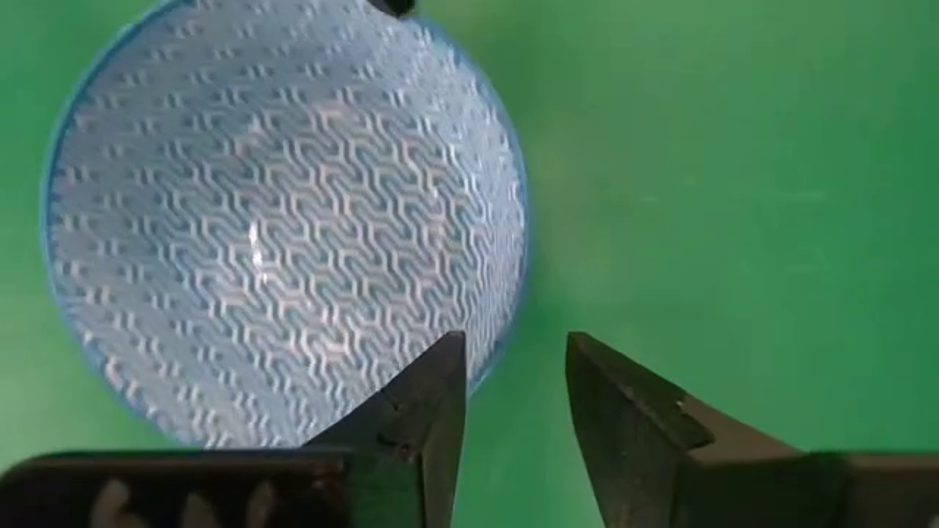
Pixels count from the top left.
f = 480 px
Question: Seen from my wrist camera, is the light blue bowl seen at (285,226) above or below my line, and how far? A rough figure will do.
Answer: up: 13 mm

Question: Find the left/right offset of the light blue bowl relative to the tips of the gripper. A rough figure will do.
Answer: left: 75 mm

